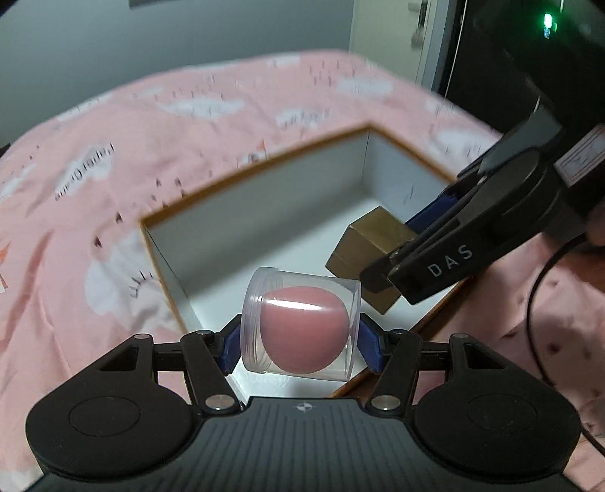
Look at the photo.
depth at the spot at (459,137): 0.472m
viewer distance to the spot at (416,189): 0.314m
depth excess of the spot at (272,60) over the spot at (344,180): 0.602m
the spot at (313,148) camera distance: 0.302m
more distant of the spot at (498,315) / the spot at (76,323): the spot at (76,323)
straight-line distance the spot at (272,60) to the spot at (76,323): 1.160m
